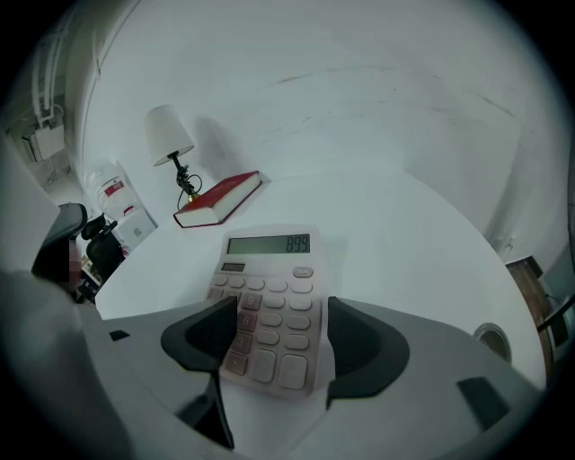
In camera coordinates, the spot at pixel [303, 154] has a depth of 39.1 centimeters.
The spot at pixel [316, 104] lies at roughly 29.2 centimeters from the camera.
Checking the spot at pixel [234, 163] against the spot at pixel [365, 152], the farther from the camera turns out to be the spot at pixel [234, 163].
The distance of the spot at pixel [304, 203] from the spot at pixel [269, 108] is about 32.1 centimeters.
The distance between the lens and the spot at pixel [304, 203] is 29.0 centimeters.
The range from the camera to the spot at pixel [403, 192] is 23.5 centimeters.
The distance from the camera to the spot at pixel [269, 108] is 32.3 centimeters.
The 3D distance between the spot at pixel [403, 192] and the spot at pixel [316, 104] comes to 32.3 centimeters.
